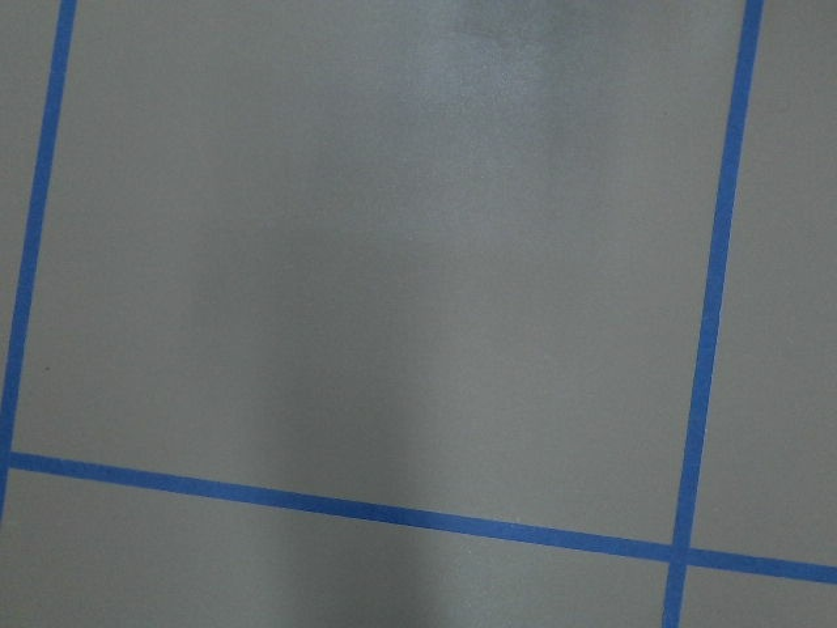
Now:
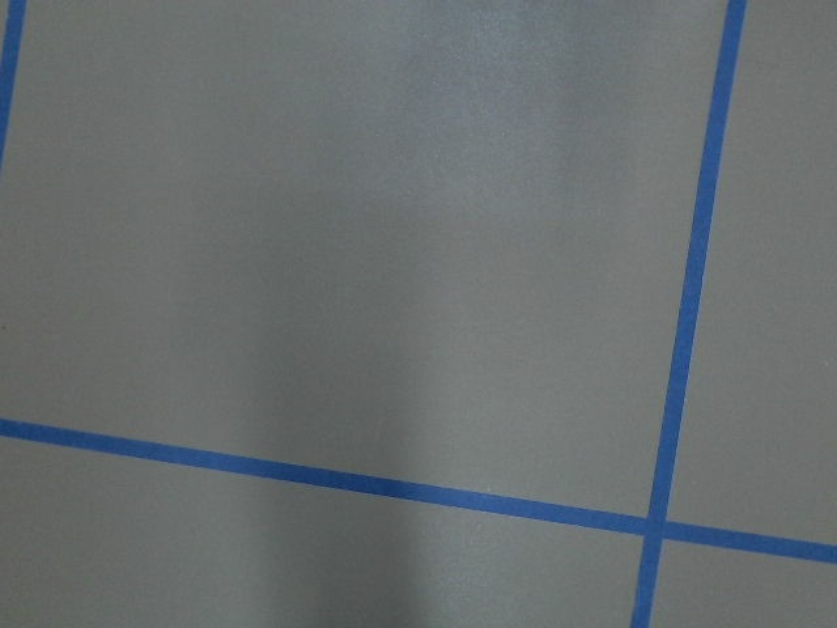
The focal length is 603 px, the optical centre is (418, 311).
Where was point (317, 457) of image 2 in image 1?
[338, 487]
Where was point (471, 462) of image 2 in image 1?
[493, 491]
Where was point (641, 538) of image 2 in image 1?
[666, 565]
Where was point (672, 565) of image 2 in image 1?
[698, 592]
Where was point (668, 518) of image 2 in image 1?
[692, 545]
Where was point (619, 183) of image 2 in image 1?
[636, 210]
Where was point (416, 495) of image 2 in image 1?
[438, 524]
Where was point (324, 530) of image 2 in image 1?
[347, 561]
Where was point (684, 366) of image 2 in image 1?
[705, 392]
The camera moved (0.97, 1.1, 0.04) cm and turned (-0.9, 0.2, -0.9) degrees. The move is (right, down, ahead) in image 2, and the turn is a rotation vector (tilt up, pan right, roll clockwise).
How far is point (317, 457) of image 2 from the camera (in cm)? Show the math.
Match in image 1: (338, 487)
Lens distortion: small
Corrected for the turn = (338, 487) rotated by (0.9, -0.2, 0.9) degrees = (334, 476)
Shift in y = 476 - 457 = 19 px
Pixels from centre = 476 - 311 = 165 px
Depth = (focal length * move down - pixels from centre * move ahead) / shift = (603 * 1.1 - 165 * 0.04) / 19 = (663.3 - 6.6) / 19 = 656.7 / 19 = 34.6 cm
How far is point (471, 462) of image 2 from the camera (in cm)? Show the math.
Match in image 1: (493, 491)
Lens distortion: small
Corrected for the turn = (493, 491) rotated by (0.9, -0.2, 0.9) degrees = (488, 482)
Shift in y = 482 - 462 = 20 px
Pixels from centre = 482 - 311 = 171 px
Depth = (focal length * move down - pixels from centre * move ahead) / shift = (603 * 1.1 - 171 * 0.04) / 20 = (663.3 - 6.84) / 20 = 656.46 / 20 = 32.8 cm
